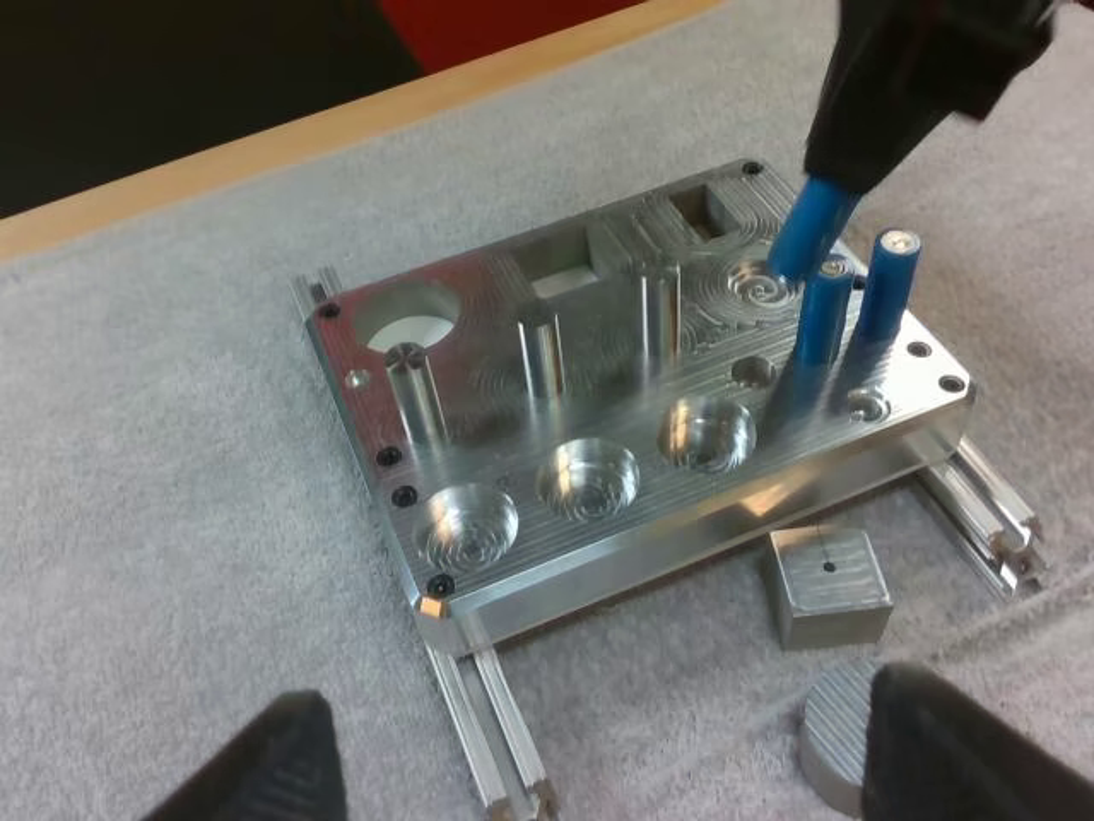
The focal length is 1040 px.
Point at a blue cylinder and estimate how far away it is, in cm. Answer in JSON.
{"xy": [817, 218], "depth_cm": 31.1}
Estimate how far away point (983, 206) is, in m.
0.584
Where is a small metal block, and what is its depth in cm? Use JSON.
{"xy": [829, 597], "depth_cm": 40.2}
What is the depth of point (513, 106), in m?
0.680
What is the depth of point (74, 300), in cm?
59.0
